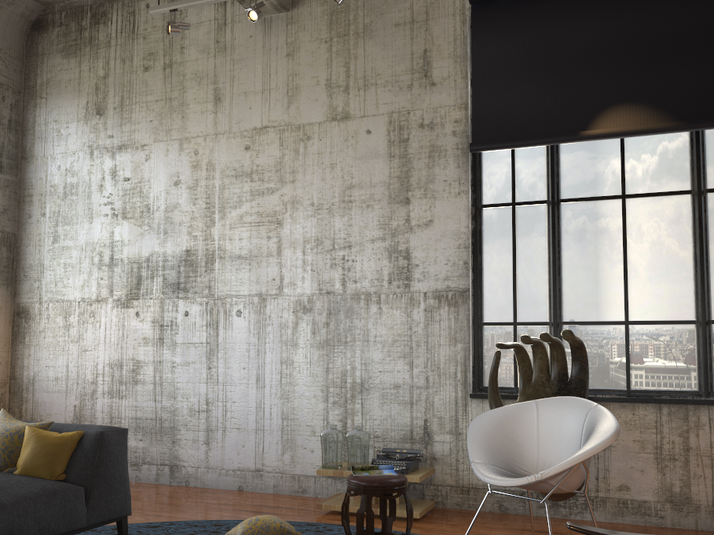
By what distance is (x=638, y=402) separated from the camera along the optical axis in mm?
5354

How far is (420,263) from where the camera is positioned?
617 centimetres

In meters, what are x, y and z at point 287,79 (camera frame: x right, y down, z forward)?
(-0.68, -1.83, 6.89)

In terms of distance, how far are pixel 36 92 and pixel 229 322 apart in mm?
3725

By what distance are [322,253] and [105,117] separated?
120 inches

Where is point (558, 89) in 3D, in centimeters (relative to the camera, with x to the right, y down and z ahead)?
(170, -149, 591)

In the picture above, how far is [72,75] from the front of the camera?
7892 millimetres

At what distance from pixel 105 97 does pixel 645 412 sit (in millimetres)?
6252

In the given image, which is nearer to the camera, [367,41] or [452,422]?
[452,422]

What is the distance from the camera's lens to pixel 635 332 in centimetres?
557

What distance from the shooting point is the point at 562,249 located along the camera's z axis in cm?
586

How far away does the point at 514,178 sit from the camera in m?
6.07

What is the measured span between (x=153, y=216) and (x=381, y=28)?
117 inches

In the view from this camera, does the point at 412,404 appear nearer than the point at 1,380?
Yes

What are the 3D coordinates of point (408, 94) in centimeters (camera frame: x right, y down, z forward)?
(47, -157, 641)

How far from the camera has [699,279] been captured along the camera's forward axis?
5427 millimetres

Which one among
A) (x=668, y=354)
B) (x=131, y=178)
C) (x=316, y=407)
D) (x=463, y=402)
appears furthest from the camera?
(x=131, y=178)

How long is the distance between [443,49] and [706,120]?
2.29m

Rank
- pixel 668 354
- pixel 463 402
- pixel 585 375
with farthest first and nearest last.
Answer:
pixel 463 402
pixel 668 354
pixel 585 375

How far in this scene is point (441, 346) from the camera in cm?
602

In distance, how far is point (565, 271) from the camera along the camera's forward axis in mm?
5827

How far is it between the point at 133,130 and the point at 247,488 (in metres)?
3.92

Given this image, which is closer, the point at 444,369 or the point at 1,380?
the point at 444,369
